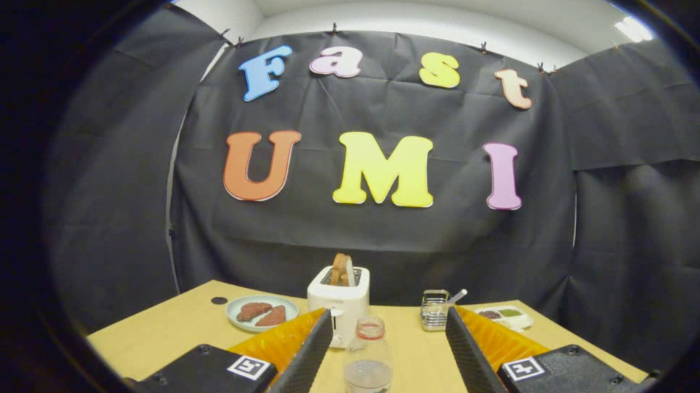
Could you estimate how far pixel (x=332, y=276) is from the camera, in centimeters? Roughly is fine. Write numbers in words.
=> forty-eight centimetres
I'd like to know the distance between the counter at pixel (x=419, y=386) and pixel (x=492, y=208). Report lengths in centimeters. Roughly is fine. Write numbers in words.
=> seventy-one centimetres
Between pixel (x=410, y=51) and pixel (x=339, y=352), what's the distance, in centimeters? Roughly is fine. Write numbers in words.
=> one hundred thirty-three centimetres
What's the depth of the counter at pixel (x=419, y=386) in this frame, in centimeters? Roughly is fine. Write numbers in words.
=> twenty-six centimetres
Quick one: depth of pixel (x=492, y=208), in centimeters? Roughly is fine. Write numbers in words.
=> seventy-five centimetres
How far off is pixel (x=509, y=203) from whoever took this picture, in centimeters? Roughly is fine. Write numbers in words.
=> seventy-five centimetres
